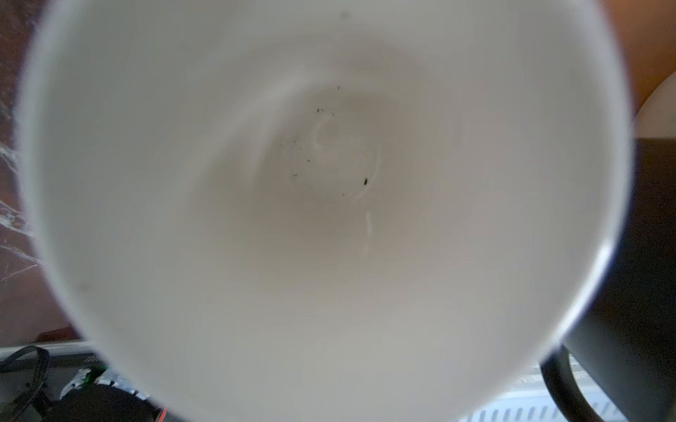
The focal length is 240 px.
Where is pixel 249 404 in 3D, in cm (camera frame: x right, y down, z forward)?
(-2.2, 4.6, 6.0)

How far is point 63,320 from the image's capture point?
0.559 ft

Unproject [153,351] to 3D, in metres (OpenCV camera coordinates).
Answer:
(-0.047, 0.034, 0.061)

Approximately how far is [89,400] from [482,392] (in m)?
0.234

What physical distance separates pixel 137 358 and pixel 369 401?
5.8 cm

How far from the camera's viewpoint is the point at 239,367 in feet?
0.224

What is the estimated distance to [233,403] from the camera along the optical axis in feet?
0.197

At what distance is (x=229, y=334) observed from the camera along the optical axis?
0.073 m

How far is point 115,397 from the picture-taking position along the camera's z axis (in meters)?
0.162

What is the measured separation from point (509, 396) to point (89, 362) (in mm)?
335

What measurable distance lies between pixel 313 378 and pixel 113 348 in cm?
5.0

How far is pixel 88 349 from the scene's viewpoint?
0.178 metres

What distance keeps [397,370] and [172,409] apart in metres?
0.053

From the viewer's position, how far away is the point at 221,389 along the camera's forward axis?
63mm

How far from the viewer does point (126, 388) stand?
0.168 metres

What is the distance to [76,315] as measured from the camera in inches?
2.00

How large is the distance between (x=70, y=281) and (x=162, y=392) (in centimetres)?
3.2

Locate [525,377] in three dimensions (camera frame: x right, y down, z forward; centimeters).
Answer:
(15.6, 12.9, 19.6)
